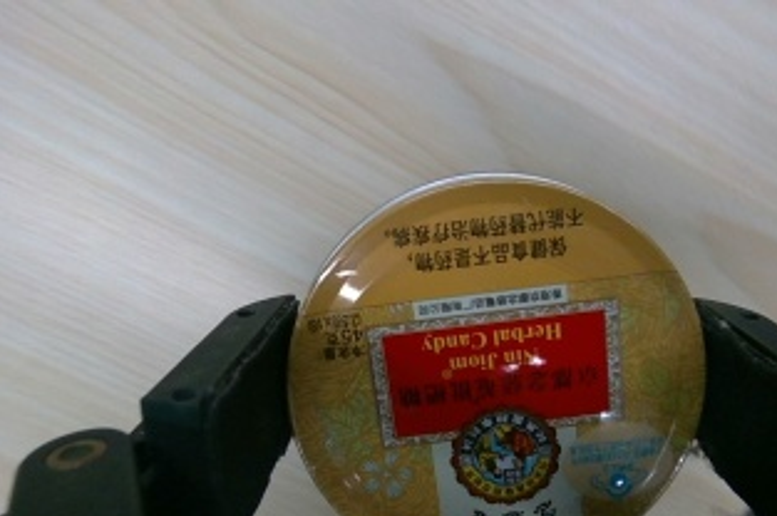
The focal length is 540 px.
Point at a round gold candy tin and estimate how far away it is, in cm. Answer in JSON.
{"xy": [497, 373], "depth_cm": 7.7}
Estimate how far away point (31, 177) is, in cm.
13.7
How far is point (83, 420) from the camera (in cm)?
14.7
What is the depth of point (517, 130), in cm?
14.1
